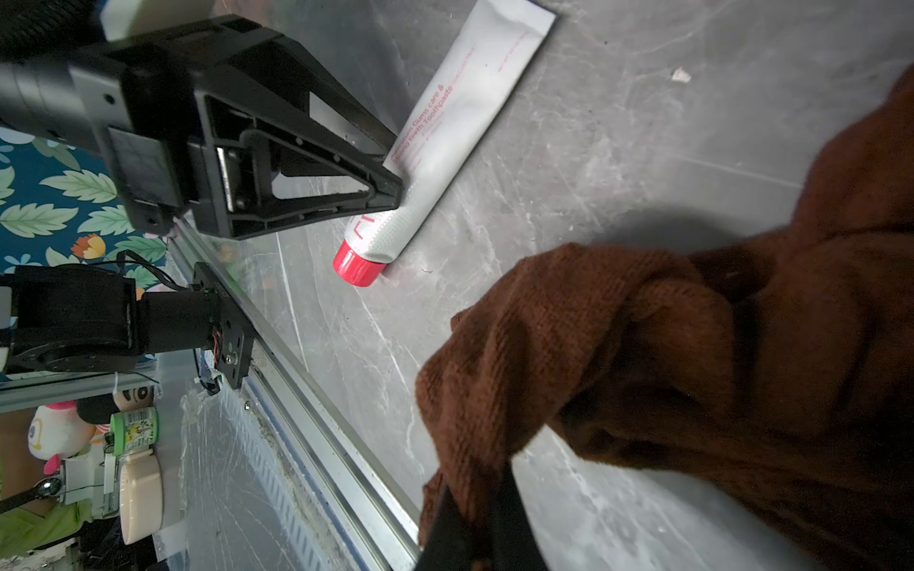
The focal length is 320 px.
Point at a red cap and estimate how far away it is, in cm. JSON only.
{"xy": [357, 270], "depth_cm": 18.8}
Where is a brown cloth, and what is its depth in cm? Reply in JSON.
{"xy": [725, 365], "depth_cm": 8.2}
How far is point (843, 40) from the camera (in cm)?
8.8
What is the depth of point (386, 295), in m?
0.208
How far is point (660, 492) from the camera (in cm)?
11.5
